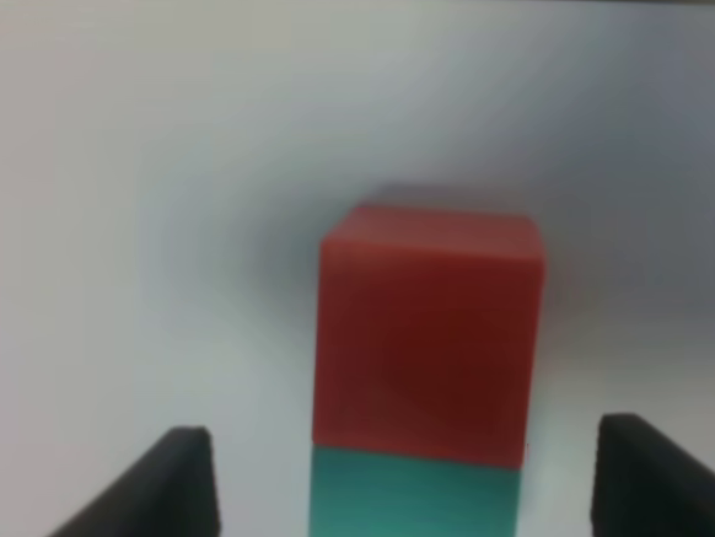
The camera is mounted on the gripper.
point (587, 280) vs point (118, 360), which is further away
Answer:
point (118, 360)
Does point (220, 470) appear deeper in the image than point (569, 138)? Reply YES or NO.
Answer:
YES
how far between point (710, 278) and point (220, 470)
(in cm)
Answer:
13.0
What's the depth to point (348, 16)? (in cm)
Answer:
16.9
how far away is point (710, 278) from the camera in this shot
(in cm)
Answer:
16.8
